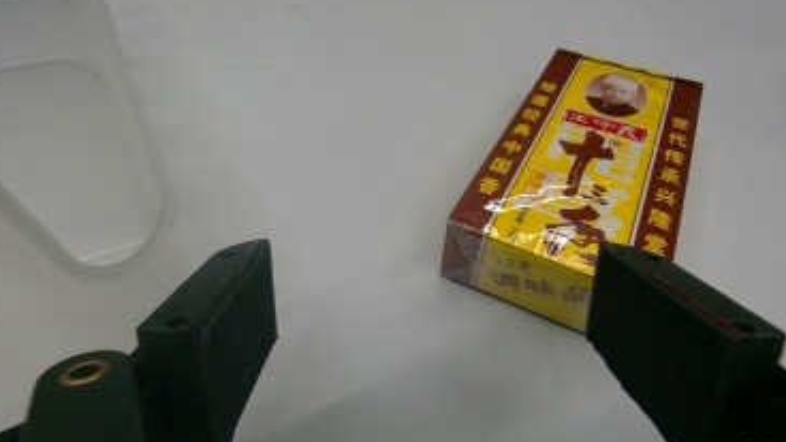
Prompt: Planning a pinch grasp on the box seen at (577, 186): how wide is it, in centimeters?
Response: 5.8 cm.

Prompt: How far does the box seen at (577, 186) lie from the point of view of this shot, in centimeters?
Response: 14.0 cm.

